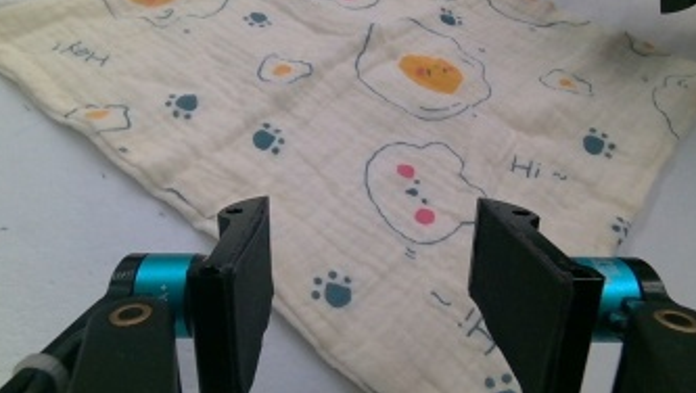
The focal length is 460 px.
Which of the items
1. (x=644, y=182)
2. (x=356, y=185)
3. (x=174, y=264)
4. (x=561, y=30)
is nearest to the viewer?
(x=174, y=264)

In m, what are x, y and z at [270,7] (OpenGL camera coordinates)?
(-0.047, 0.113, -0.273)

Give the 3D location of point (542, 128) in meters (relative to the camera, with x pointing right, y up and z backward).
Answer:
(0.099, 0.034, -0.236)

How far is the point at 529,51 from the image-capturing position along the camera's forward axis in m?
0.282

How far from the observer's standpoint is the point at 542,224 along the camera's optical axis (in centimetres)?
19.6

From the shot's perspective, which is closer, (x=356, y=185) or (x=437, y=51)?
(x=356, y=185)

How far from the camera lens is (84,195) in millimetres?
171

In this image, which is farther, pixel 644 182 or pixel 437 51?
pixel 437 51

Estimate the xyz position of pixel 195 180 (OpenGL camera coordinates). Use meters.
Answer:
(-0.063, 0.006, -0.184)

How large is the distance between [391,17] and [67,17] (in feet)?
0.606

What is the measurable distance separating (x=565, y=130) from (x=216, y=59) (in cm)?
18.3

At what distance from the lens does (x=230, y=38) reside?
0.248 meters

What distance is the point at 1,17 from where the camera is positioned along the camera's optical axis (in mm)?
232

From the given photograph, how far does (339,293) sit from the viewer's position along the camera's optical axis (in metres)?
0.162

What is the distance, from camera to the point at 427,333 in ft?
0.516

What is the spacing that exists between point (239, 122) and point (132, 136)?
0.152 feet

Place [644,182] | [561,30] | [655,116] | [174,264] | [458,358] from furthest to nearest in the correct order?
[561,30] → [655,116] → [644,182] → [458,358] → [174,264]

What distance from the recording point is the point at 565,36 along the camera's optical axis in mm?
298

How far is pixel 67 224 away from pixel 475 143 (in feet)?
0.586

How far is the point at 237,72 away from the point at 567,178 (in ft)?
0.553

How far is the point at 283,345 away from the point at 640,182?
185 mm

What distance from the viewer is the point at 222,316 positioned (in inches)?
2.83

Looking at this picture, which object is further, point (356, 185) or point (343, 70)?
point (343, 70)
